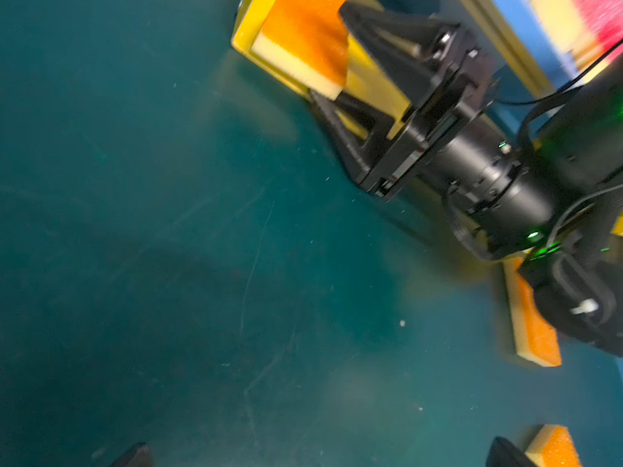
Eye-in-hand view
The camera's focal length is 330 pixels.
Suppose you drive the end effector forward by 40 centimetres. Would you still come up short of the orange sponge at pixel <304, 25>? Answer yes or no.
No

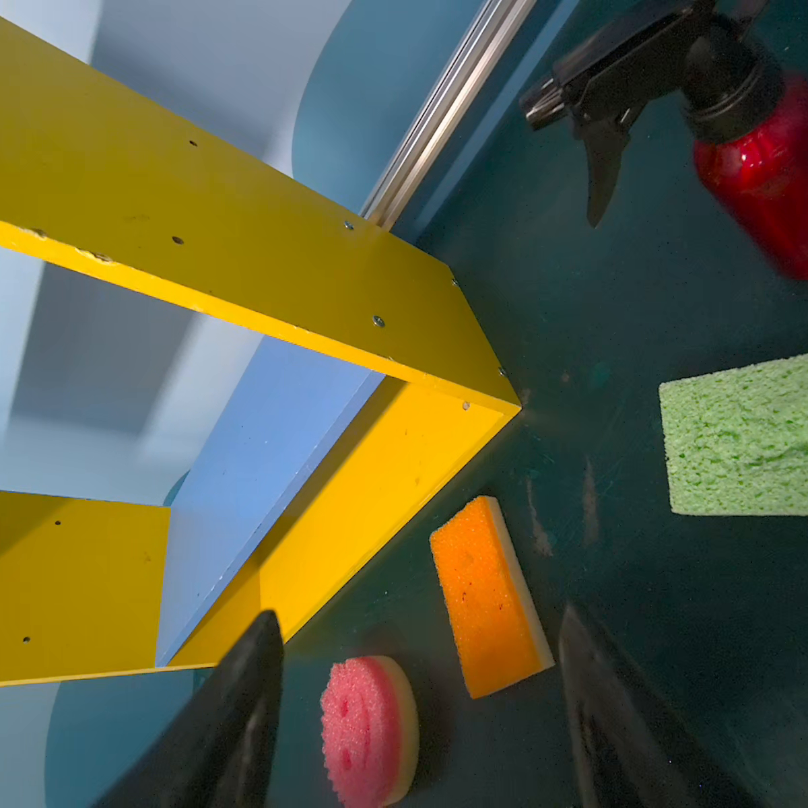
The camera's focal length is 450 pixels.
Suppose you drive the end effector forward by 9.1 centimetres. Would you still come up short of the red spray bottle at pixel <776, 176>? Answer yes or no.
Yes

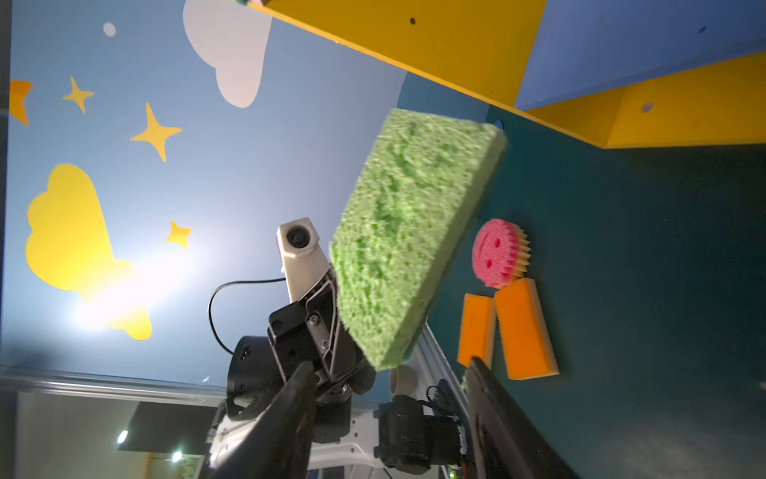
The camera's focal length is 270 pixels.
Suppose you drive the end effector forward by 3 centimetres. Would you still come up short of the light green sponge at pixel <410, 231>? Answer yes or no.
Yes

